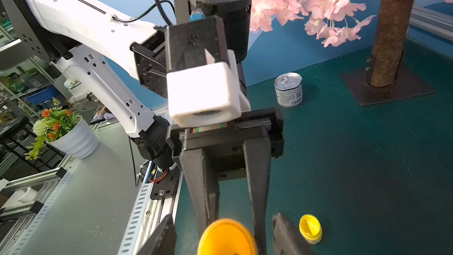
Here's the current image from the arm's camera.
### Compute the distance from the fingertips to the lid located at (226, 247). Reply in plain English.
0.015 metres, roughly.

